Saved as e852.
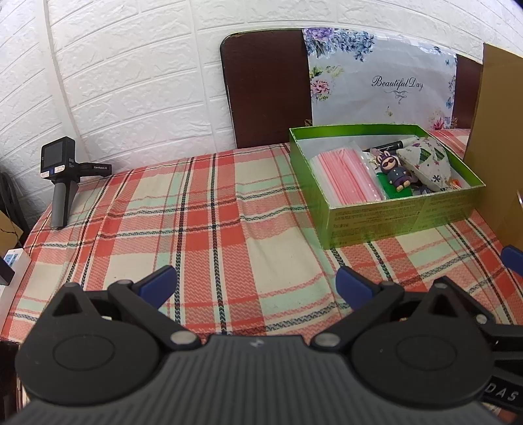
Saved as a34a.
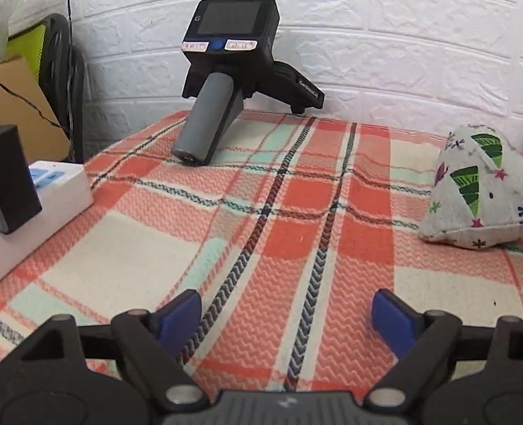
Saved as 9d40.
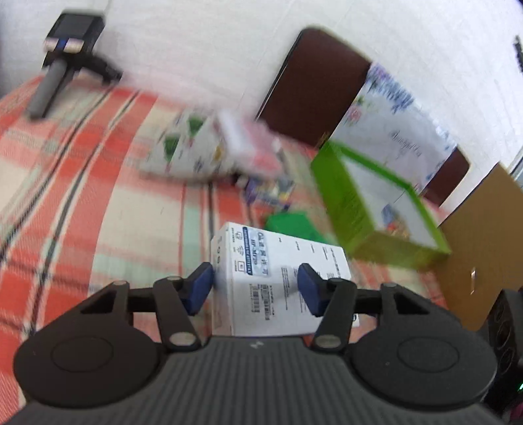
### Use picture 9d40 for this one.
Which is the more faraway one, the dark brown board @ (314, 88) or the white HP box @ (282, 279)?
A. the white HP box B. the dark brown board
B.

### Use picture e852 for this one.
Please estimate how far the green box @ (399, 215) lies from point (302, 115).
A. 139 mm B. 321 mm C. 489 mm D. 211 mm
B.

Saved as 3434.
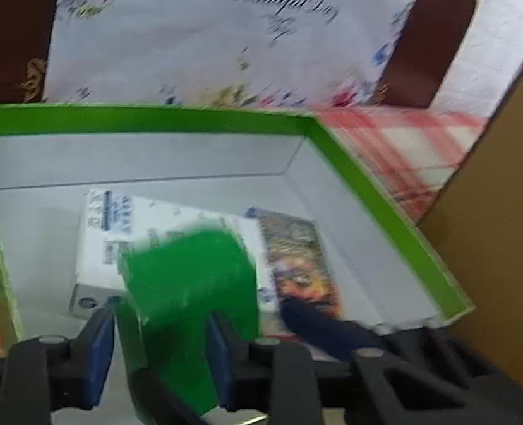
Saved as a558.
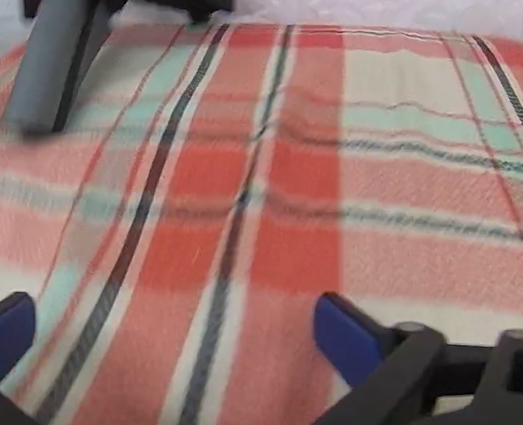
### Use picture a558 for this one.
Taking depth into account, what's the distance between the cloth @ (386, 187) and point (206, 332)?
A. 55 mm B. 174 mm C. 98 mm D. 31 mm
C.

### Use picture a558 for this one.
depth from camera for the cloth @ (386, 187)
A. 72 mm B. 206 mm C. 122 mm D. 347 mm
B.

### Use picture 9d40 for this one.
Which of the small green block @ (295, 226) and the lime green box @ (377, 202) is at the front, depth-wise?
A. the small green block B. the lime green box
A.

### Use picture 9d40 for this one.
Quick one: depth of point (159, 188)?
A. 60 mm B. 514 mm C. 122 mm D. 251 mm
D.

